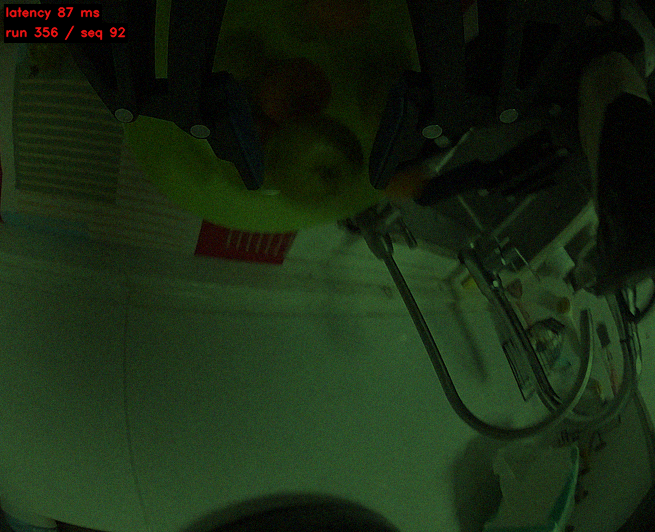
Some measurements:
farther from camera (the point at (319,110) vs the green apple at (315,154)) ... The point at (319,110).
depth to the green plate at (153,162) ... 14cm.
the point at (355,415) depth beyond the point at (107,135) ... 11cm.
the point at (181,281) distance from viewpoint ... 21cm.
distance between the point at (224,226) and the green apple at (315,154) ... 13cm.
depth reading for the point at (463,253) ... 44cm.
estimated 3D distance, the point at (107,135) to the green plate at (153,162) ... 4cm.
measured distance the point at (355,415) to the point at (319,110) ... 25cm.
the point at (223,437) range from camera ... 16cm.
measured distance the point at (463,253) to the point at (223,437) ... 44cm.
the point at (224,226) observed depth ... 21cm.
